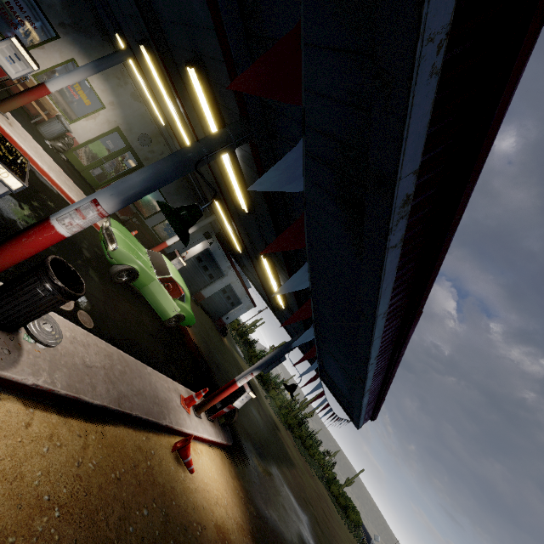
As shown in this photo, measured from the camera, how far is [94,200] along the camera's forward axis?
304cm

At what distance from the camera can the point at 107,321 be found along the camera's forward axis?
21.2 feet

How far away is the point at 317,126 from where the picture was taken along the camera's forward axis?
2561 mm

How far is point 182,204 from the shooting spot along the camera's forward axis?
15.6 m

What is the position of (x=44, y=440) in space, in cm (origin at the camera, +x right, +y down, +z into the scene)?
(-272, 202, 326)

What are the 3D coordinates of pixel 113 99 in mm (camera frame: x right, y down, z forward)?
(-6525, -7120, 11195)

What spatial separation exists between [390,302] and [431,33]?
244cm

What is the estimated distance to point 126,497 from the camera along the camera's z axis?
3.84 metres

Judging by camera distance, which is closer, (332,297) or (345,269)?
(345,269)

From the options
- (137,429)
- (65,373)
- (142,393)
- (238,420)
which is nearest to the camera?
(65,373)

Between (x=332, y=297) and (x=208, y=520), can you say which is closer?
(x=332, y=297)

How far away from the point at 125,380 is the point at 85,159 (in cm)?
1119

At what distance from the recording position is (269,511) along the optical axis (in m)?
9.10

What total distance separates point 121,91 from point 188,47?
9.19 meters

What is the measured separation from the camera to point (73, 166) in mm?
11828

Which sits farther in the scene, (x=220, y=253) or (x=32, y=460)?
(x=220, y=253)

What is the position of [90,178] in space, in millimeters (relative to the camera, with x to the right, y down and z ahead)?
(-8392, -4304, 12578)

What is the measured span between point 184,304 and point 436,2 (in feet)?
34.8

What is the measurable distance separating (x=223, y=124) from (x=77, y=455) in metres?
5.46

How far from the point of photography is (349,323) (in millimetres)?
4930

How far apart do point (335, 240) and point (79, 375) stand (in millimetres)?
4319

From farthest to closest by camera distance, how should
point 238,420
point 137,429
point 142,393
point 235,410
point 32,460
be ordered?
point 238,420, point 235,410, point 142,393, point 137,429, point 32,460

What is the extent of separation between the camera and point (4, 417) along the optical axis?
300cm
